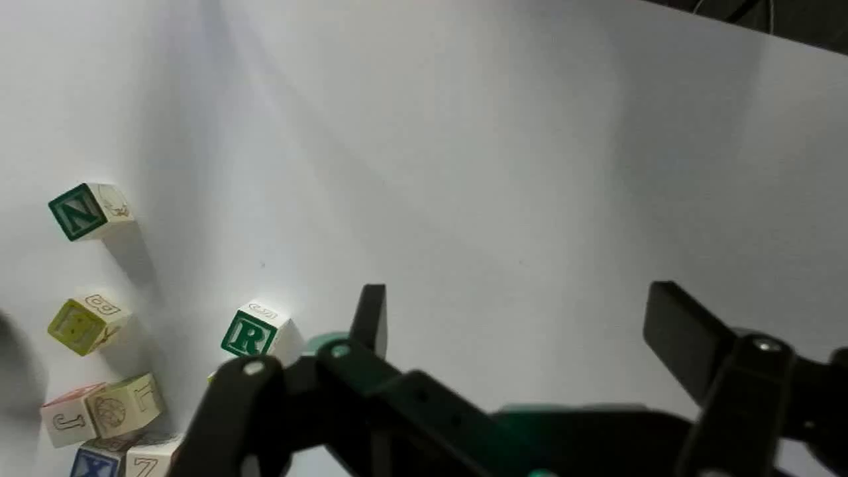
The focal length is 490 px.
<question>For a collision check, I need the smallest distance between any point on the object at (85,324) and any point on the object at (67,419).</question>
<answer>29 millimeters</answer>
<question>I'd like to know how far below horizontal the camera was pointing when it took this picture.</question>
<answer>85°</answer>
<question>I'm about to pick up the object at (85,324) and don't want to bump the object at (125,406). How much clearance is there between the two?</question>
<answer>26 millimeters</answer>
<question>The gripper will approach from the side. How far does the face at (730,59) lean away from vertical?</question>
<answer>90°</answer>
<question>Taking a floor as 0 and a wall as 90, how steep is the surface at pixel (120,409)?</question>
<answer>3°</answer>
